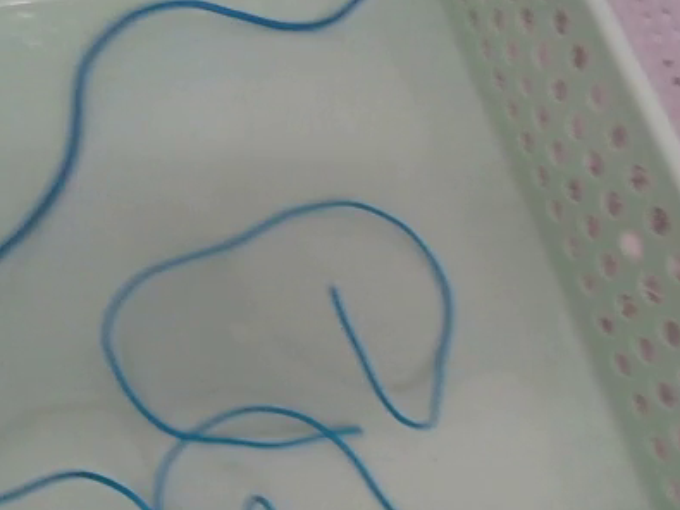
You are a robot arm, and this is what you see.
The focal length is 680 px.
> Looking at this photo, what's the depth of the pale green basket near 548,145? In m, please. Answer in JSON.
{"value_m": 0.234}
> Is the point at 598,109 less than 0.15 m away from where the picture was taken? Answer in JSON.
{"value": false}
